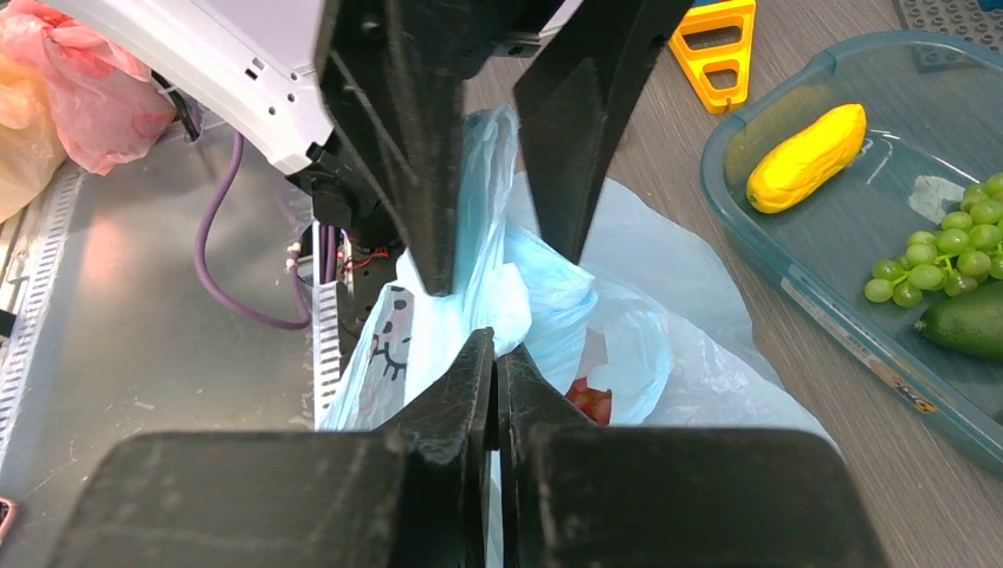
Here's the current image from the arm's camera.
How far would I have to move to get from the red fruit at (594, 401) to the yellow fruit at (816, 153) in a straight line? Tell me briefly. approx 0.337 meters
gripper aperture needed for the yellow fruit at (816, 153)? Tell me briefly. Approximately 0.046 meters.
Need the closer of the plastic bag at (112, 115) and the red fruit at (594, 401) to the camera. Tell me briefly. Closer: the red fruit
